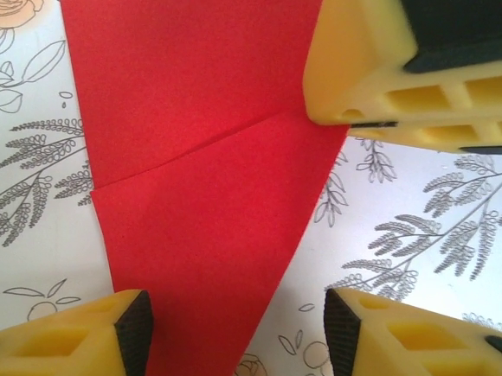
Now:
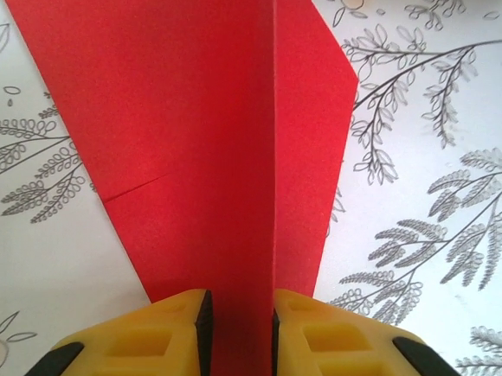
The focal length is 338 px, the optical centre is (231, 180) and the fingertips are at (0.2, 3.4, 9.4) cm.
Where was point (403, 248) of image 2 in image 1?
[400, 240]
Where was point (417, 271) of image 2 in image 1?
[413, 261]
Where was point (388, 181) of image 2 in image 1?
[387, 180]
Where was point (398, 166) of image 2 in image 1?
[397, 167]
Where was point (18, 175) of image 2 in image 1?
[69, 165]
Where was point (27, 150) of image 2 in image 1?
[76, 145]
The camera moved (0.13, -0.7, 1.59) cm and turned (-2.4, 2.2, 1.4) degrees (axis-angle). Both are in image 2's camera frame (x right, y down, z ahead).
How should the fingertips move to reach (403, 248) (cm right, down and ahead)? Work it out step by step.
In image 1: (400, 240)
Lens distortion: small
Corrected for the turn = (400, 240) rotated by (2.4, -2.2, -1.4) degrees = (384, 221)
Disparity in y = 221 - 248 = -27 px
Pixels from centre = 221 - 180 = 41 px
Depth = (focal length * move down - pixels from centre * move ahead) / disparity = (338 * (-0.7) - 41 * 1.59) / (-27) = (-236.6 - 65.19) / (-27) = -301.79 / (-27) = 11.2 cm
Right of the camera = (x - centre x) * depth / focal length = (403 - 231) * 11.2 / 338 = 5.7 cm
Down from the camera = (y - centre y) * depth / focal length = (248 - 180) * 11.2 / 338 = 2.3 cm
Offset = (right, down, depth) - fingertips = (5.7, 2.3, 11.2) - (0.2, 3.4, 9.4) = (5.5, -1.1, 1.8) cm
Is that point where the fingertips would close? no
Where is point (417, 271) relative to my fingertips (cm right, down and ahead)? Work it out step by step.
In image 1: (413, 261)
Lens distortion: small
Corrected for the turn = (413, 261) rotated by (2.4, -2.2, -1.4) degrees = (397, 241)
Disparity in y = 241 - 271 = -30 px
Pixels from centre = 241 - 180 = 61 px
Depth = (focal length * move down - pixels from centre * move ahead) / disparity = (338 * (-0.7) - 61 * 1.59) / (-30) = (-236.6 - 96.99) / (-30) = -333.59 / (-30) = 11.1 cm
Right of the camera = (x - centre x) * depth / focal length = (417 - 231) * 11.1 / 338 = 6.1 cm
Down from the camera = (y - centre y) * depth / focal length = (271 - 180) * 11.1 / 338 = 3.0 cm
Offset = (right, down, depth) - fingertips = (6.1, 3.0, 11.1) - (0.2, 3.4, 9.4) = (5.9, -0.4, 1.7) cm
Is that point where the fingertips would close? no
